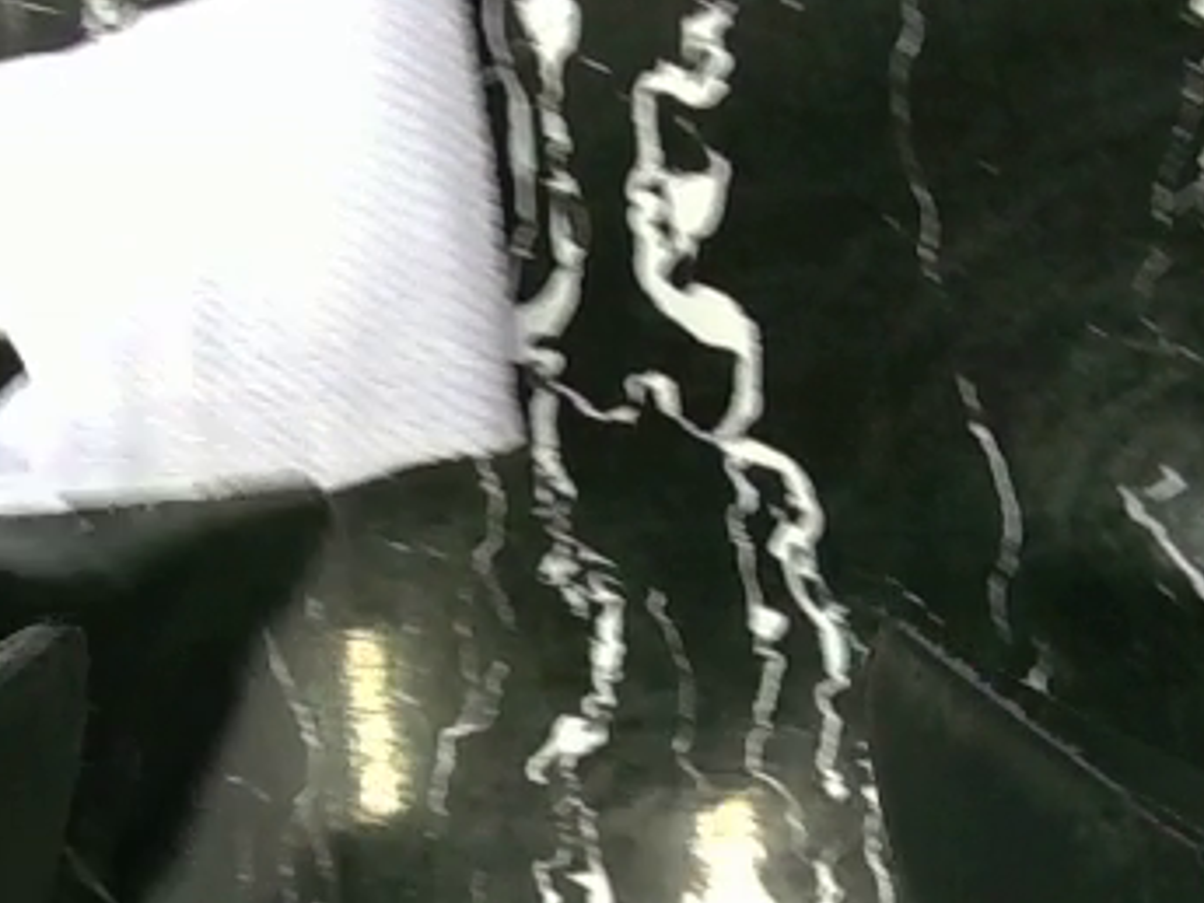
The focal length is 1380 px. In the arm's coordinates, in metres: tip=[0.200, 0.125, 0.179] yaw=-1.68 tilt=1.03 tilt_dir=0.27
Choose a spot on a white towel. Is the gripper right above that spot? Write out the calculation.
White towel: at (218, 211)
Going straight down, the gripper lands at: (897, 612)
Offset right in the picture ≈ -0.173 m
Offset up in the picture ≈ 0.107 m
Picture right, in the arm's axes = (cos(yaw), sin(yaw)) = (cos(-1.68), sin(-1.68)) = (-0.109, -0.994)
Picture up, in the arm's axes = (-sin(yaw), cos(yaw)) = (0.994, -0.109)
Move = offset right × picture right + offset up × picture up = -0.173 × (-0.109, -0.994) + 0.107 × (0.994, -0.109) = (0.125, 0.160) m
New position = tip + move = (0.200, 0.125) + (0.125, 0.160) = (0.325, 0.285) m
Length of the move = √(0.125² + 0.160²) = 0.203 m
Lined up (within 0.02 m)? 0.203 ≥ 0.02, so no
